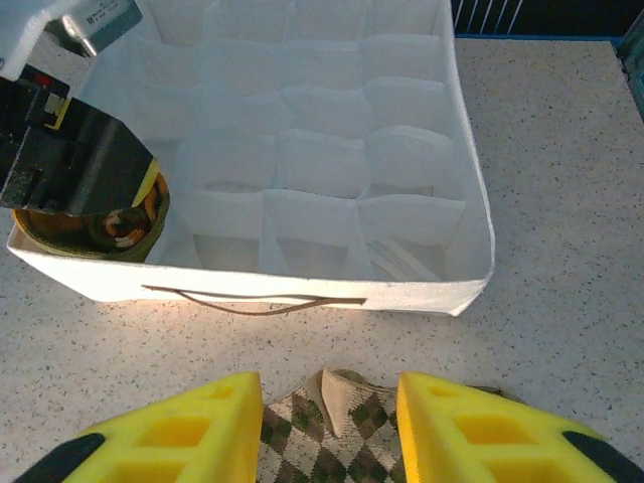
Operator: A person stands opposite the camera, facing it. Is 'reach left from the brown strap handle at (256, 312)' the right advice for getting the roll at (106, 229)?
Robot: no
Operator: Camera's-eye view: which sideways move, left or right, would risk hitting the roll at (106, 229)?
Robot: left
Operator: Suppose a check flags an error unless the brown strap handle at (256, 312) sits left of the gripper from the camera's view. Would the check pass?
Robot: yes
